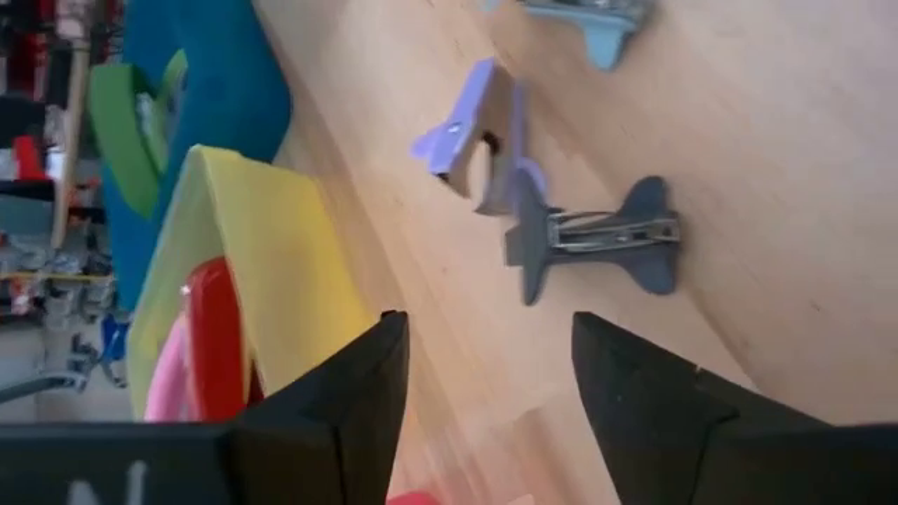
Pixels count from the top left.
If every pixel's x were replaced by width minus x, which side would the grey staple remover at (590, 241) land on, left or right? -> left
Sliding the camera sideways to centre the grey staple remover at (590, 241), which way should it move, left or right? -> right
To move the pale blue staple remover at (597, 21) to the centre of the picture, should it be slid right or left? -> left
